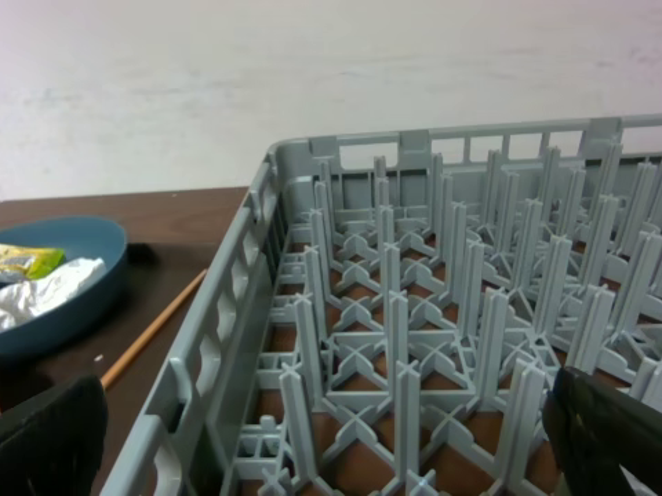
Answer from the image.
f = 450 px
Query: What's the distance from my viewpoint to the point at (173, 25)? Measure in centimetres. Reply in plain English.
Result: The point at (173, 25) is at a depth of 53.3 centimetres.
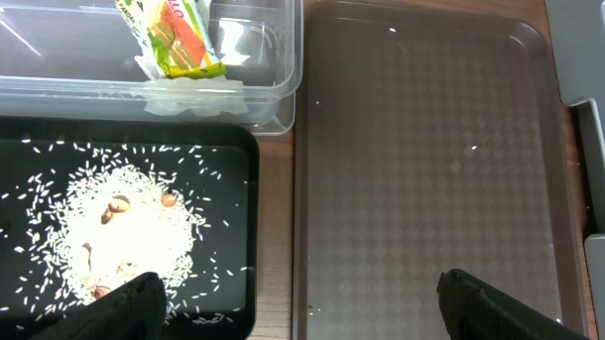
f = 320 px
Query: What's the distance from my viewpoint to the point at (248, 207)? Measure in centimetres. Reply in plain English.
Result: The point at (248, 207) is at a depth of 31.2 centimetres.
